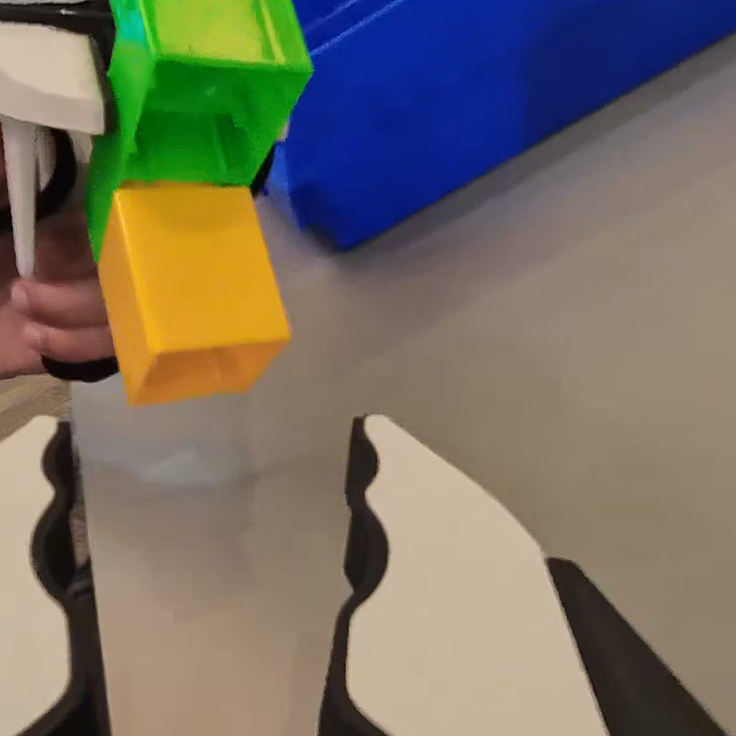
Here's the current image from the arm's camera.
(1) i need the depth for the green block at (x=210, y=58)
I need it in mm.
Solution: 126 mm
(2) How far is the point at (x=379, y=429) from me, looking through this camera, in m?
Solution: 0.122 m
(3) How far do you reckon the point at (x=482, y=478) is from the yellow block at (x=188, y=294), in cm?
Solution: 15.1 cm
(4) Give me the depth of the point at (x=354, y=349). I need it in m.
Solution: 0.331 m
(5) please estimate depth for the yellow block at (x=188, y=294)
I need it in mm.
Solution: 139 mm
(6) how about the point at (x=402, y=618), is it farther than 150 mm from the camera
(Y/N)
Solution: N
